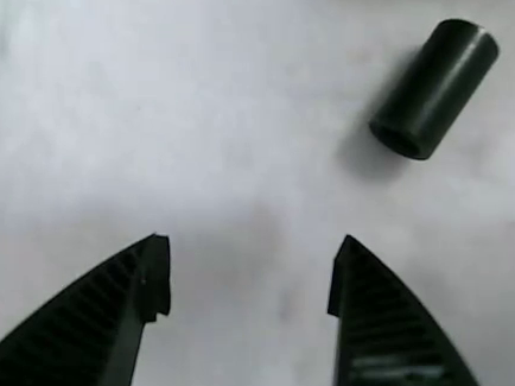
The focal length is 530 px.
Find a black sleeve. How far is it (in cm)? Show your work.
Location: (433, 89)
Edges: (407, 68), (463, 107)
Span in the image = sqrt((463 - 407)**2 + (107 - 68)**2) = 68 px
Real span ~ 1.7 cm
Depth = focal length * real span / span in the image = 530 * 1.7 / 68 = 13.2 cm
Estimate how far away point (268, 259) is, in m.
0.15
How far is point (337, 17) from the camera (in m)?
0.16
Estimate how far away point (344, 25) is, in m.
0.16
